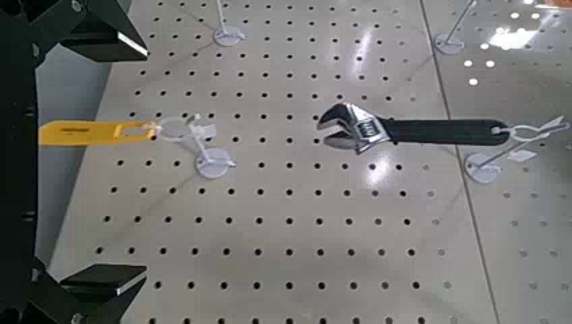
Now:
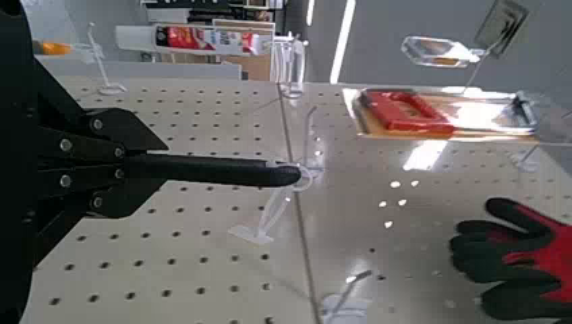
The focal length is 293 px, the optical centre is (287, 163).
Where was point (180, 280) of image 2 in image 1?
hidden
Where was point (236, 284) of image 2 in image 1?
hidden
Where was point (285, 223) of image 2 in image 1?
[431, 94]
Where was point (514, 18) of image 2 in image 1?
out of view
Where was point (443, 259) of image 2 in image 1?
out of view
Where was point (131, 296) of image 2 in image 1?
[317, 141]
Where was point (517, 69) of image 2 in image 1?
out of view
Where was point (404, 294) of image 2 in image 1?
[536, 159]
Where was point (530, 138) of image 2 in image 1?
out of view
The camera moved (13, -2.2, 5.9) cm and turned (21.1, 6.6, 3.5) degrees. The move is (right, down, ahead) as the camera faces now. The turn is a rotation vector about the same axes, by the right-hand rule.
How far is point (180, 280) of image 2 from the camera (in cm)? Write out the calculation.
In image 1: hidden, so can't triangulate
Estimated depth ≈ 26.0 cm
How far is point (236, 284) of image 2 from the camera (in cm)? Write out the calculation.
In image 1: hidden, so can't triangulate
Estimated depth ≈ 26.2 cm
